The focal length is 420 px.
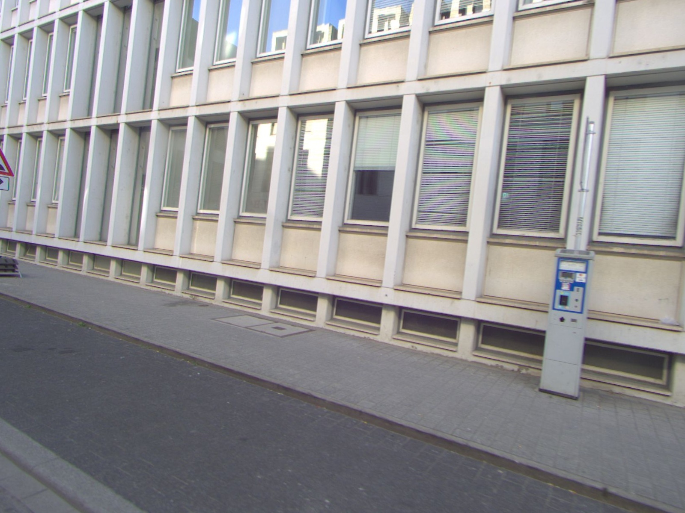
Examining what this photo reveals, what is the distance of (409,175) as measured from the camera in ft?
22.3

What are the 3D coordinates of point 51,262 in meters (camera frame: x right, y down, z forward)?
(-8.66, 0.18, 12.81)

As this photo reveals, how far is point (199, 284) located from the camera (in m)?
9.42

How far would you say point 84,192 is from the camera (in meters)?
11.5

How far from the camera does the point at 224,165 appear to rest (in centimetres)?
876

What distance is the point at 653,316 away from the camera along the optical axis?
5111 millimetres

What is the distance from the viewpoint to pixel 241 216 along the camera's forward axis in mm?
8927

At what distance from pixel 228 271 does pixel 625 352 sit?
6.84m

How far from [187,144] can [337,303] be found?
4.97 m

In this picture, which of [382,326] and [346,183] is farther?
[346,183]

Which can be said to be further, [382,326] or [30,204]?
[30,204]

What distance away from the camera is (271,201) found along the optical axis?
8.12 meters

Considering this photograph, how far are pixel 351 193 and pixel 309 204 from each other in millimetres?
1176

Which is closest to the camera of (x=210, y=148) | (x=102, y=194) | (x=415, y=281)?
(x=415, y=281)

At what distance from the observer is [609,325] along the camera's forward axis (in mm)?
5131

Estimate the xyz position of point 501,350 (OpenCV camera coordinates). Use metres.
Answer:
(2.31, 1.32, 6.05)

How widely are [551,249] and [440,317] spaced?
1.86m

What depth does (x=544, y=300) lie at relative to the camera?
5.76m

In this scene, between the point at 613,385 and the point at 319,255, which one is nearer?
the point at 613,385

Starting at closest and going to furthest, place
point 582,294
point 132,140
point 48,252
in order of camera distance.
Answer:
point 582,294
point 132,140
point 48,252

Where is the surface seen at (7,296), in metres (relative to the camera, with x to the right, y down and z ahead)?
(-5.99, 0.70, 7.72)

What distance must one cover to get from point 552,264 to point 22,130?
15.6 meters

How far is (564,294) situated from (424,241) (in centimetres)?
233
